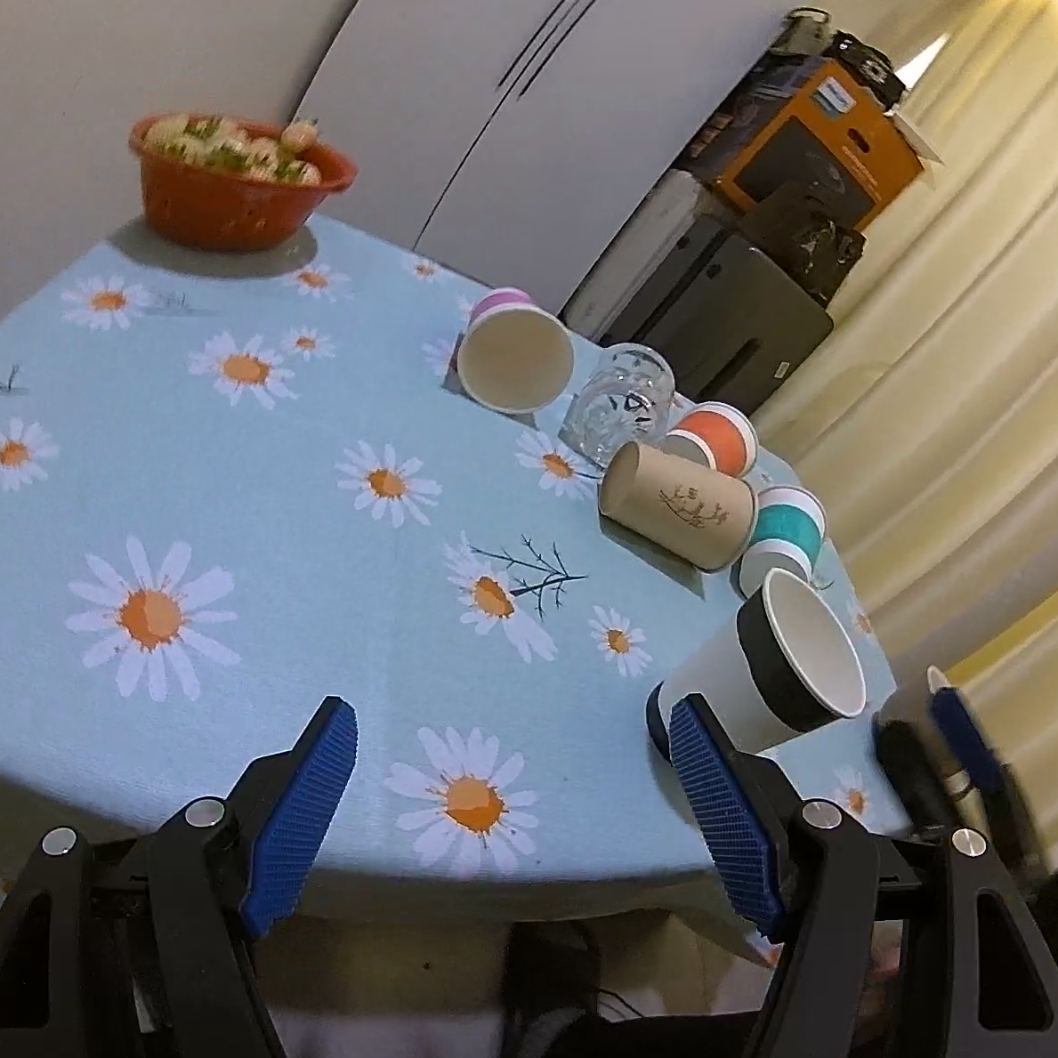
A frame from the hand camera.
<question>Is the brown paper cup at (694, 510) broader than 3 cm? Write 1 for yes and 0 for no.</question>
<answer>1</answer>
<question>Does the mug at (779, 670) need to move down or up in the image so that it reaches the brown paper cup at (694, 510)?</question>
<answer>up</answer>
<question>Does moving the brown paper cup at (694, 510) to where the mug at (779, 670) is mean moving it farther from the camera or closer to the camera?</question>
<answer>closer</answer>
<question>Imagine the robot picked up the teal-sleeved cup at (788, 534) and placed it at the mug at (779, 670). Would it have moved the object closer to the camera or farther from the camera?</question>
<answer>closer</answer>
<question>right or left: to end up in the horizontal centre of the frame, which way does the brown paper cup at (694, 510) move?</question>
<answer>left</answer>
